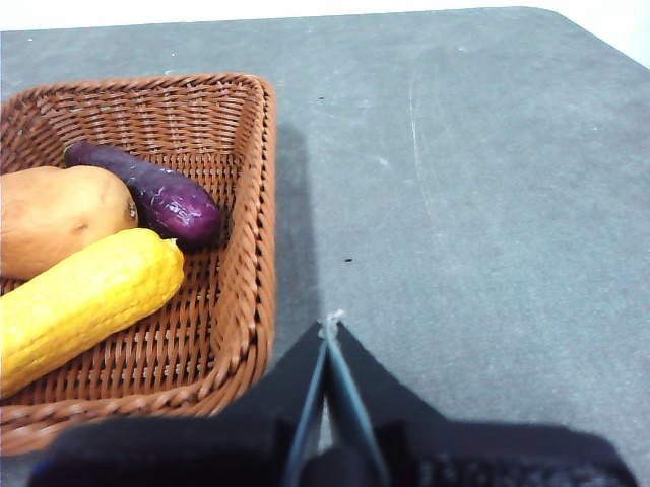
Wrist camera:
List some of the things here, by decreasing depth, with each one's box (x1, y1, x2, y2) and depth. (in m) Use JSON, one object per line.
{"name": "purple eggplant", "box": [64, 141, 222, 249], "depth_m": 0.258}
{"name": "brown wicker basket", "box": [0, 73, 276, 455], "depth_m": 0.237}
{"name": "yellow corn cob", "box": [0, 228, 184, 397], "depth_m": 0.209}

